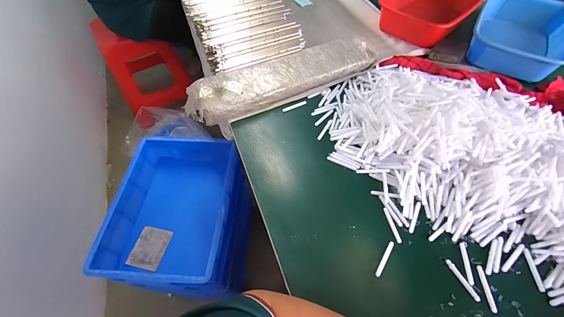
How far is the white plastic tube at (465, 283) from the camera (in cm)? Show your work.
Opposite edges: (446, 259), (480, 301)
Real size ≈ 7.9 cm
Size in pixels = sqrt((480 - 446)^2 + (301 - 259)^2) = 54 px
Focal length ≈ 250 px
Depth = focal length * real size / size in pixels = 250 * 7.9 / 54 = 36.6 cm
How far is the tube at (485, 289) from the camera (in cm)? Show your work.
Opposite edges: (478, 265), (495, 313)
Real size ≈ 7.4 cm
Size in pixels = sqrt((495 - 478)^2 + (313 - 265)^2) = 51 px
Depth = focal length * real size / size in pixels = 250 * 7.4 / 51 = 36.3 cm
